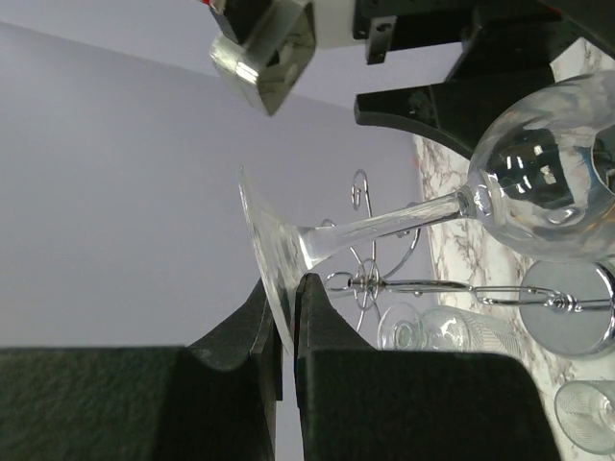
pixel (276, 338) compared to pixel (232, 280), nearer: pixel (276, 338)
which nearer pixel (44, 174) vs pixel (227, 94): pixel (44, 174)
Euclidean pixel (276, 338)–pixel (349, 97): 86.4 cm
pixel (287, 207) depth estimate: 75.8 cm
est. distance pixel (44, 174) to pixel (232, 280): 35.6 cm
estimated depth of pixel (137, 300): 59.9 cm
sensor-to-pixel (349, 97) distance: 88.2 cm
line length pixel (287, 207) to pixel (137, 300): 32.2 cm
